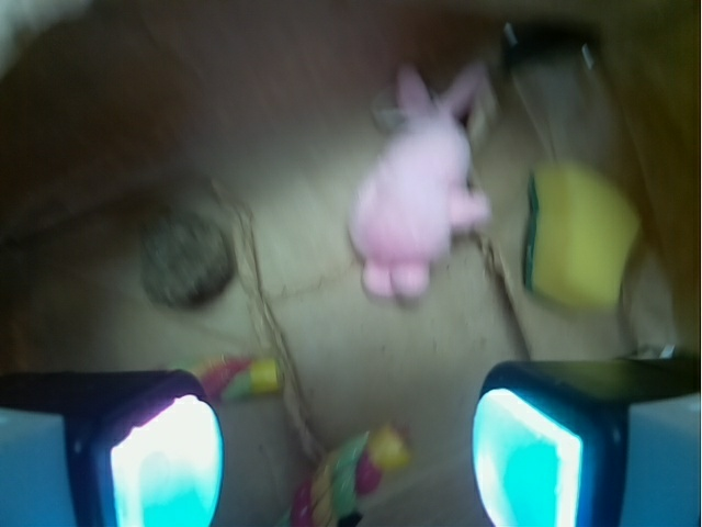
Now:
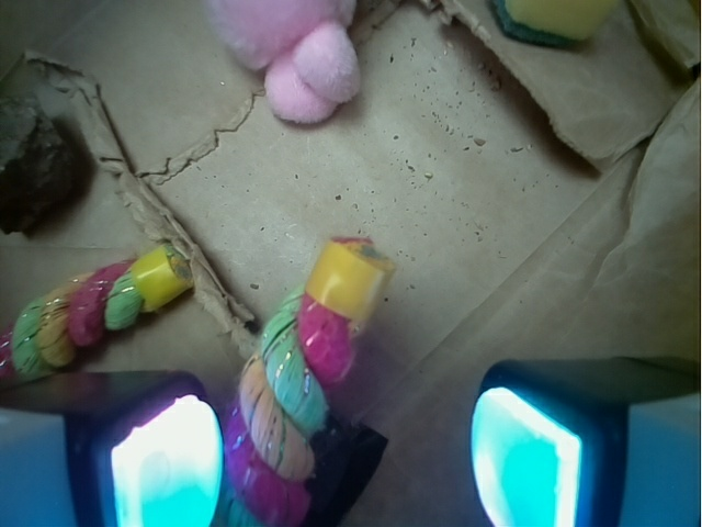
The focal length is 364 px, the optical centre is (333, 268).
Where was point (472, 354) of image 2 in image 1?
[432, 478]
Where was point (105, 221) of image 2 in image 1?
[231, 316]
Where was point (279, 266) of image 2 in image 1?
[332, 383]
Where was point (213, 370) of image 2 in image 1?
[271, 440]
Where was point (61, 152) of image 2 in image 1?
[225, 271]
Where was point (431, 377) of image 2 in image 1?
[402, 485]
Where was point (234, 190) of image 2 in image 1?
[319, 323]
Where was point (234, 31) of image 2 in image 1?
[362, 241]
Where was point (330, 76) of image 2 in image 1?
[409, 289]
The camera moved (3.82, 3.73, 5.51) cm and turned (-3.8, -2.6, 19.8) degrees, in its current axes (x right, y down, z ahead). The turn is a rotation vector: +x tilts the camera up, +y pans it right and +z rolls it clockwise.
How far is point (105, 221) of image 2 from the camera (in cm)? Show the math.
In image 1: (231, 316)
Lens distortion: too large to triangulate
Estimated depth ≈ 10.5 cm
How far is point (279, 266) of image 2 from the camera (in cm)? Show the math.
In image 1: (332, 383)
Lens distortion: small
Corrected for the turn = (332, 383) rotated by (3.8, 2.6, -19.8) degrees = (382, 349)
Disparity in x = 382 − 279 = 103 px
Pixels from centre = 382 − 333 = 49 px
Depth = (focal length × move right − pixels from centre × move ahead) ÷ disparity = (364 × 3.82 − 49 × 5.51) ÷ 103 = (1390.48 − 269.99) ÷ 103 = 1120.49 ÷ 103 = 10.9 cm
